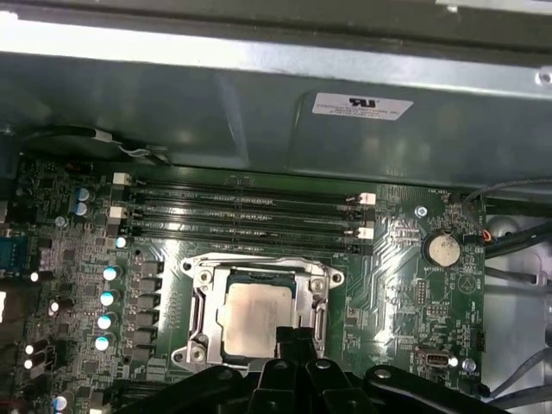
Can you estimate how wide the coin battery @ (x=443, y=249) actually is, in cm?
~2.4 cm.

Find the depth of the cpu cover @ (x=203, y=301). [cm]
~20.7 cm.

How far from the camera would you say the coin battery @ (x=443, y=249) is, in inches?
~8.4 in.

